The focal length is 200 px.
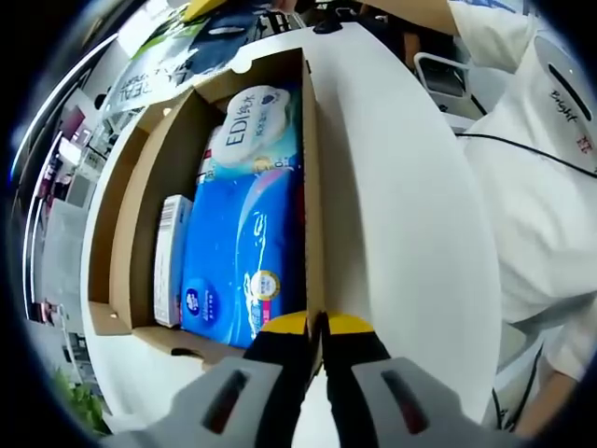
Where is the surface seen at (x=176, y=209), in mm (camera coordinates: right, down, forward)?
(-116, -15, 138)

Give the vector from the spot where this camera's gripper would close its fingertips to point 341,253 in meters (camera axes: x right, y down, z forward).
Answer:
(0.029, -0.026, 0.050)

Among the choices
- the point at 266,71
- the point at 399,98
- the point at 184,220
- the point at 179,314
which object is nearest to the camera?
the point at 179,314

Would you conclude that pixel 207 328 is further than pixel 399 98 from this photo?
No

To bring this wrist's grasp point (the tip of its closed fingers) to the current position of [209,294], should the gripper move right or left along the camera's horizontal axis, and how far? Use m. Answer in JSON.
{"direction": "left", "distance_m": 0.069}

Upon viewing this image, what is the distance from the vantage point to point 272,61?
0.552 feet

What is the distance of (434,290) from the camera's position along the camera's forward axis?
14.7 centimetres

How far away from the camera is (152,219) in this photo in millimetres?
137

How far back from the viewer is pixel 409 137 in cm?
19.7

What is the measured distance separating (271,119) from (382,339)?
218mm

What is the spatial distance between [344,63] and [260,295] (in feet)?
1.28

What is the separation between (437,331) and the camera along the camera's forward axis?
0.439 feet

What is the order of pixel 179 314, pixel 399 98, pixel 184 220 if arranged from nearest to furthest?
pixel 179 314 → pixel 184 220 → pixel 399 98

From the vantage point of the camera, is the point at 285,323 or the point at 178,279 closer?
the point at 285,323

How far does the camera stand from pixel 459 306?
0.443 feet

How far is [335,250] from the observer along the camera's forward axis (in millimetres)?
177

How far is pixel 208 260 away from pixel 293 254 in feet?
0.21

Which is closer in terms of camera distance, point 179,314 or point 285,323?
point 285,323

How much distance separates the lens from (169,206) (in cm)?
14.2

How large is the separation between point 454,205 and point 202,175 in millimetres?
275

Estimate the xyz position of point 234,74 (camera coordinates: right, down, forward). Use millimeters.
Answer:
(-97, -190, 176)

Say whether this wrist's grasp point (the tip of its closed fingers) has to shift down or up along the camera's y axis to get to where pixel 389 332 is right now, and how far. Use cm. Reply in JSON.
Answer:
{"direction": "down", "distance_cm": 4.2}

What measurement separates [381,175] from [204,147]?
0.22 m

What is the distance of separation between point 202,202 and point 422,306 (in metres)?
0.21

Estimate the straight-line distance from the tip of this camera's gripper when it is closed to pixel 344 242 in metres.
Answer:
0.07

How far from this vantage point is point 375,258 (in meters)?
0.17

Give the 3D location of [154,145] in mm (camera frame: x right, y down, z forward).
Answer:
(-180, -93, 155)
